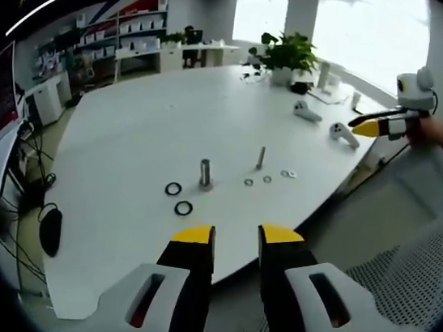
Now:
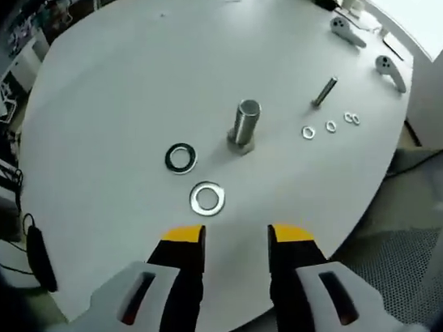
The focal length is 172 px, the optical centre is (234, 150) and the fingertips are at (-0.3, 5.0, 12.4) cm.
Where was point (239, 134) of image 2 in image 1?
[202, 176]
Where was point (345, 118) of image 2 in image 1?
[281, 173]
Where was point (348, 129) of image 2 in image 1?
[283, 181]
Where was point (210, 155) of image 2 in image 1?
[188, 189]
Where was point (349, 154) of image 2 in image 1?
[280, 194]
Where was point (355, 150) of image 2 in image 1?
[287, 192]
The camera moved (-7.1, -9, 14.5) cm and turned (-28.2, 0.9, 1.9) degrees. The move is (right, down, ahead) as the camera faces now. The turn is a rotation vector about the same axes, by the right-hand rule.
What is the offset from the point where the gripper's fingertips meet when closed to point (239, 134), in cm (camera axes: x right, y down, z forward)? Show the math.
In image 1: (202, 176)
Lens distortion: small
With the camera's turn undone = (202, 176) rotated by (28.2, -0.9, -1.9) degrees = (197, 90)
Disparity in y = 90 − 134 = -44 px
Pixels from centre = 90 − 150 = -60 px
Depth = (focal length × move down − pixels from centre × move ahead) ÷ disparity = (172 × (-9) − (-60) × 14.5) ÷ (-44) = (-1548 − (-870)) ÷ (-44) = -678 ÷ (-44) = 15.4 cm
Right of the camera = (x − centre x) × depth ÷ focal length = (239 − 234) × 15.4 ÷ 172 = 0.4 cm
Down from the camera = (y − centre y) × depth ÷ focal length = (134 − 150) × 15.4 ÷ 172 = -1.4 cm
Offset = (right, down, depth) − fingertips = (0.4, -1.4, 15.4) − (-0.3, 5.0, 12.4) = (0.7, -6.4, 3.0) cm
If I closed now, would that point be between the fingertips? no
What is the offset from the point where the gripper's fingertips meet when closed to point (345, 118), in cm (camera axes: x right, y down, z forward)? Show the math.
In image 1: (281, 173)
Lens distortion: too large to triangulate
Depth by eye ≈ 23.0 cm
Right of the camera ≈ 17.8 cm
Down from the camera ≈ -5.0 cm
Offset = (right, down, depth) − fingertips = (17.8, -5.0, 23.0) − (-0.3, 5.0, 12.4) = (18.1, -10.0, 10.6) cm
If I closed now, would that point be between the fingertips? no
